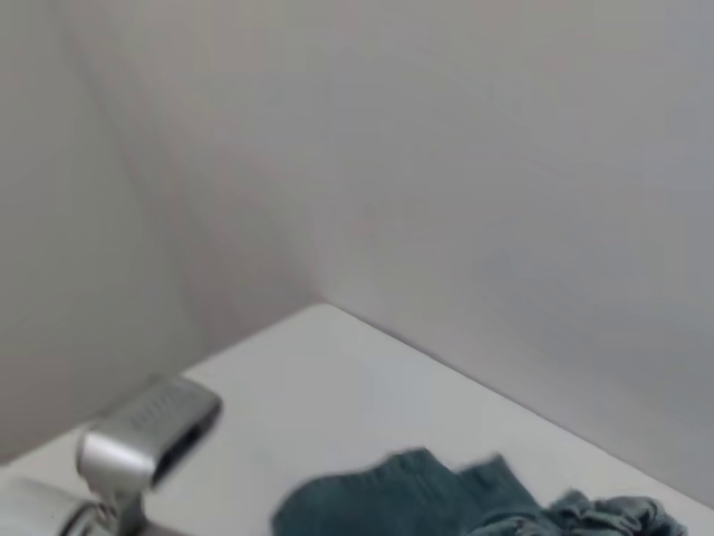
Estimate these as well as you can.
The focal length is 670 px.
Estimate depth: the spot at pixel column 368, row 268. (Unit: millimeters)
766
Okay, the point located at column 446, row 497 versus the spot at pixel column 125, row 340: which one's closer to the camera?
point located at column 446, row 497
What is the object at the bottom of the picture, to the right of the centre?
It is a dark green piece of fabric, apparently a garment with a gathered section.
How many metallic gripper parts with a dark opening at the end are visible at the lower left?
There is one such part visible.
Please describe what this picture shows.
The picture shows a dark teal-green piece of fabric lying on a white surface against pale grey walls, with a silver-grey mechanical part at the lower left.
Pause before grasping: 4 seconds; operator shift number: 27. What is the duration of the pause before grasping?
4 seconds
